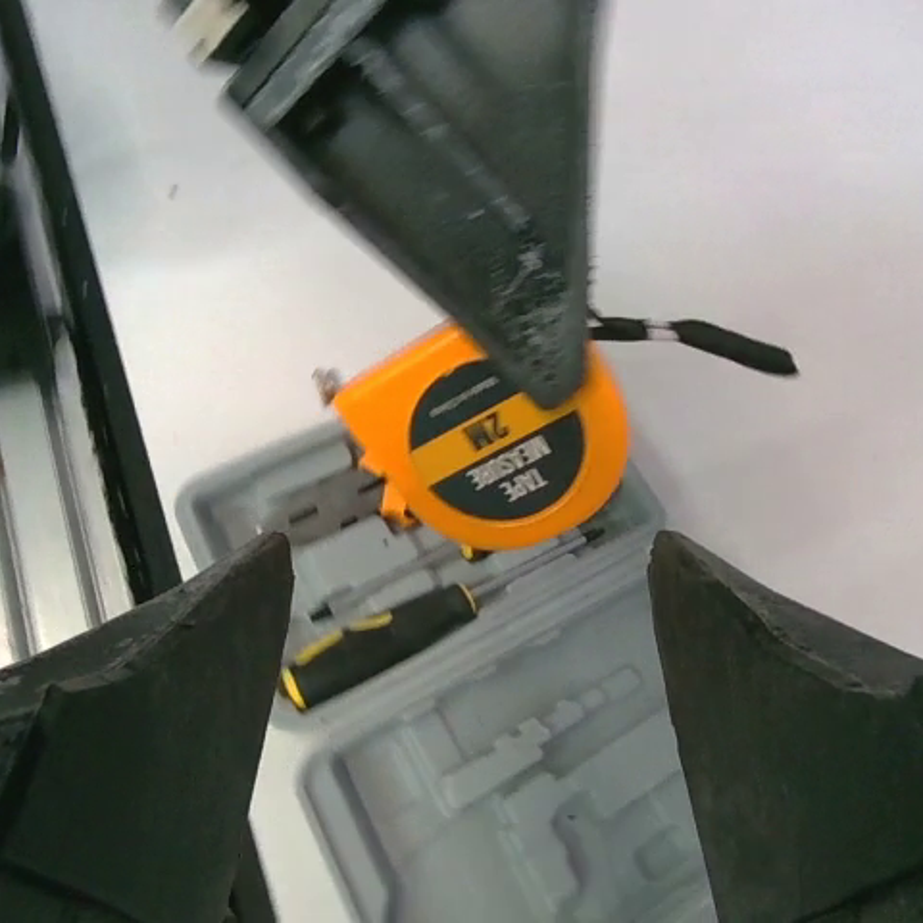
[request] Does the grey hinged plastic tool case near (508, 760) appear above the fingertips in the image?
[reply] no
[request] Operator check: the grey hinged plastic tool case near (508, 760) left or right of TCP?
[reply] right
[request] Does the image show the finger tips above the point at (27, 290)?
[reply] no
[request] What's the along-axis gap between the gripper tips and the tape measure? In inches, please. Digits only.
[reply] 1.1
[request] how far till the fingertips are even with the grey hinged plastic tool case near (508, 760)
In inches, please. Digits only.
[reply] 0.6
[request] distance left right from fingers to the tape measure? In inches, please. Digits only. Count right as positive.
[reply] 0.3
